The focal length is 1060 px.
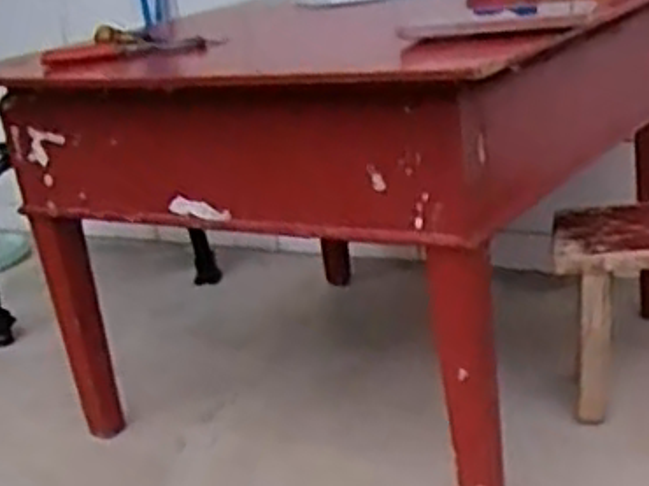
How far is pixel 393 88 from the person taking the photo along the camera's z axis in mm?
879

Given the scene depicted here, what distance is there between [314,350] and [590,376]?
41.2 cm

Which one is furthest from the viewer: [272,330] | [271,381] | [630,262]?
[272,330]

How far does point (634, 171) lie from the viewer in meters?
1.328

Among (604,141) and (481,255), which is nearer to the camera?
(481,255)

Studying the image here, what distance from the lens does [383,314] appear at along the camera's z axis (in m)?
1.477

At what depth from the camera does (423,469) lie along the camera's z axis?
1088 millimetres

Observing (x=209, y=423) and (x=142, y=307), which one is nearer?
(x=209, y=423)

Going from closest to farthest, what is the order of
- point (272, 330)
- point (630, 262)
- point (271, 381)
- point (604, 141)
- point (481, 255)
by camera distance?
point (481, 255) → point (630, 262) → point (604, 141) → point (271, 381) → point (272, 330)

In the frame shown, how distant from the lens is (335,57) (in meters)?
1.406

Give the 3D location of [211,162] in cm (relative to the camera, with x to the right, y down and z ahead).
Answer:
(-11.5, -8.2, 109.0)

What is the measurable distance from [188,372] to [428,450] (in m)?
0.668

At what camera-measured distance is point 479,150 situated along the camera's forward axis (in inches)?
35.10

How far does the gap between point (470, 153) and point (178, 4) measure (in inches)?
44.07

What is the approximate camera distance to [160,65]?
1.183 metres

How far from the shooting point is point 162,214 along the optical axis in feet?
3.684

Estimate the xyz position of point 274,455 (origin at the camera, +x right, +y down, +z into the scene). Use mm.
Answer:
(-57, 240, 1191)

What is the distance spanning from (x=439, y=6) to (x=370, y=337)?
17.44 inches

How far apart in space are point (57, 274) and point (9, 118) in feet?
0.586

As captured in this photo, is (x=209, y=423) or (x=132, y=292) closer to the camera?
(x=209, y=423)

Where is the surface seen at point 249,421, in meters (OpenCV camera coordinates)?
(-0.090, 0.215, 1.267)

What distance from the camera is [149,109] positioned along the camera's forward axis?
1.081m

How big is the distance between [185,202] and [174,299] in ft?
2.454
